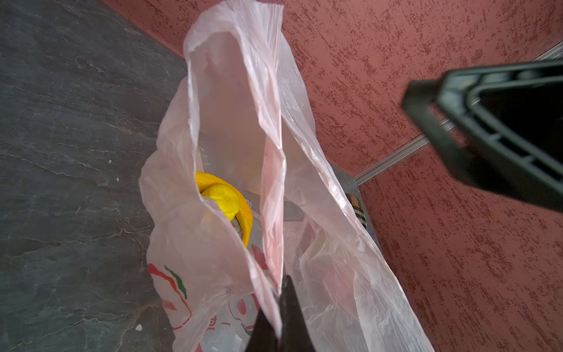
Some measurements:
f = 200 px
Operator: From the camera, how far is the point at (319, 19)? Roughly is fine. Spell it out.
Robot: Fifty-two centimetres.
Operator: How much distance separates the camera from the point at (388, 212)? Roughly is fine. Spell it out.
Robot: Eighty-nine centimetres.
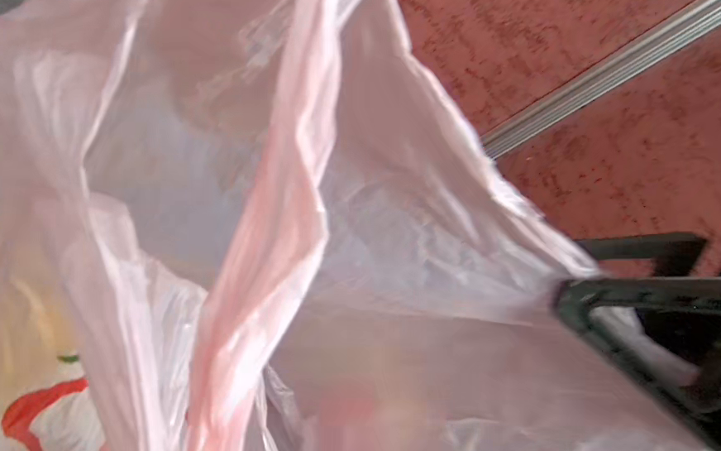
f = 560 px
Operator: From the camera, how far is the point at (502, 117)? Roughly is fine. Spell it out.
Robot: One hundred seven centimetres.
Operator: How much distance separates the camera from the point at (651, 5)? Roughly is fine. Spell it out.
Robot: Ninety-six centimetres.
